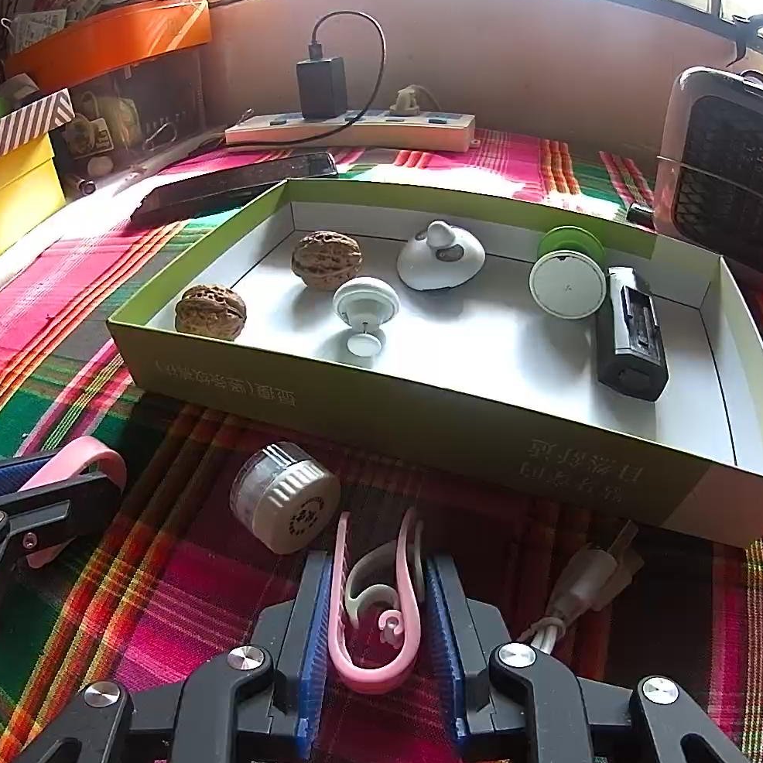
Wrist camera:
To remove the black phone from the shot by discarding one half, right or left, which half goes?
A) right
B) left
B
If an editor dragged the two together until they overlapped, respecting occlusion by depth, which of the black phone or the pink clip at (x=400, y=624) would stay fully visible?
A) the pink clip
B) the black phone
A
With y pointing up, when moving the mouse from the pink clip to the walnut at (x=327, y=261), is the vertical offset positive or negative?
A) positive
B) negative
A
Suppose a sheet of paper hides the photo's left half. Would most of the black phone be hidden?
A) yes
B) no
A
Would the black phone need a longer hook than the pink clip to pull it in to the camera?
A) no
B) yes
B
